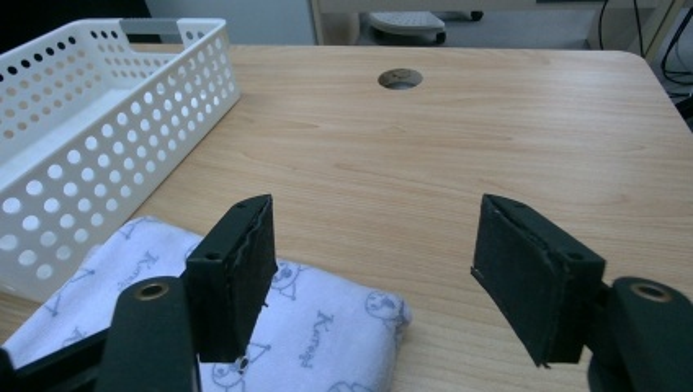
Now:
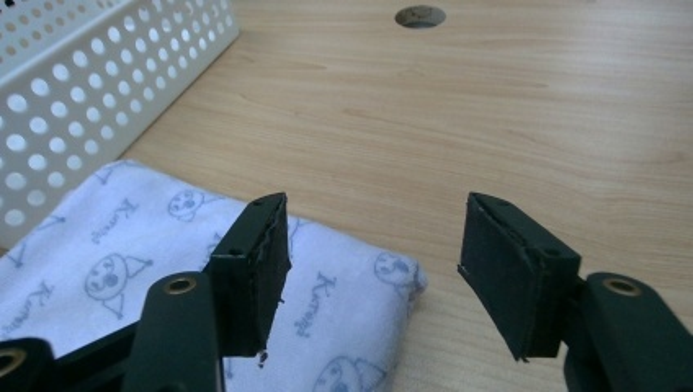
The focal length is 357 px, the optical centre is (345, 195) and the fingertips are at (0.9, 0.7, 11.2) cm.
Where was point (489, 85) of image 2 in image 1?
[462, 139]
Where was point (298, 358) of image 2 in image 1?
[303, 386]
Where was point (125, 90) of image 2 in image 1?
[142, 153]
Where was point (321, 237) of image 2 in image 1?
[319, 280]
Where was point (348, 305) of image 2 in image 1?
[344, 338]
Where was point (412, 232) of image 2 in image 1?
[399, 273]
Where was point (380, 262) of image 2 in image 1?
[370, 300]
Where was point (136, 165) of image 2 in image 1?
[154, 221]
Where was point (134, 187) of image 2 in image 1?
[154, 240]
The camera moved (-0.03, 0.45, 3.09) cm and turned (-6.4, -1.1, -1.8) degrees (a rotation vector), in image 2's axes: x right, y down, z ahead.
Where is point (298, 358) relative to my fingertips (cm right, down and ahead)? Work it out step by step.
Match in image 1: (303, 386)
Lens distortion: small
With the camera's turn undone = (303, 386) rotated by (6.4, 1.1, 1.8) degrees = (307, 336)
Parallax in y = 336 - 358 = -22 px
Pixels from centre = 336 - 195 = 141 px
Depth = (focal length × move down - pixels from centre × move ahead) / parallax = (357 × 0.45 - 141 × 3.09) / (-22) = (160.65 - 435.69) / (-22) = -275.04 / (-22) = 12.5 cm
Right of the camera = (x - centre x) × depth / focal length = (298 - 345) × 12.5 / 357 = -1.6 cm
Down from the camera = (y - centre y) × depth / focal length = (358 - 195) × 12.5 / 357 = 5.7 cm
From the fingertips = (right, down, depth) - fingertips = (-1.6, 5.7, 12.5) - (0.9, 0.7, 11.2) = (-2.5, 5.0, 1.3) cm
If I closed now, would that point be between the fingertips? no
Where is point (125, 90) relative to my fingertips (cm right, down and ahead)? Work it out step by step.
Match in image 1: (142, 153)
Lens distortion: small
With the camera's turn undone = (142, 153) rotated by (6.4, 1.1, 1.8) degrees = (149, 106)
Parallax in x = 149 - 125 = 24 px
Pixels from centre = 149 - 345 = -196 px
Depth = (focal length × move right - pixels from centre × move ahead) / parallax = (357 × (-0.03) - (-196) × 3.09) / 24 = (-10.71 - (-605.64)) / 24 = 594.93 / 24 = 24.8 cm
Right of the camera ≈ -15.5 cm
Down from the camera ≈ -7.4 cm
From the fingertips = (right, down, depth) - fingertips = (-15.5, -7.4, 24.8) - (0.9, 0.7, 11.2) = (-16.4, -8.1, 13.6) cm
If I closed now, would that point be between the fingertips? no
